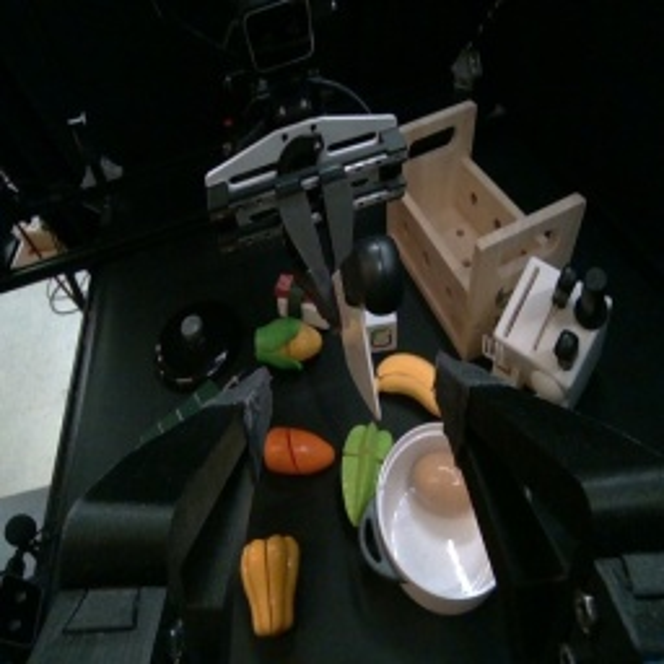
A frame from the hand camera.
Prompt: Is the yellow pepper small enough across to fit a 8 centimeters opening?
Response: Yes

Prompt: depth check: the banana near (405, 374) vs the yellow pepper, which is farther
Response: banana

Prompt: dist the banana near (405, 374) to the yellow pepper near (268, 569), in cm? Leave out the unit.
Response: 21.2

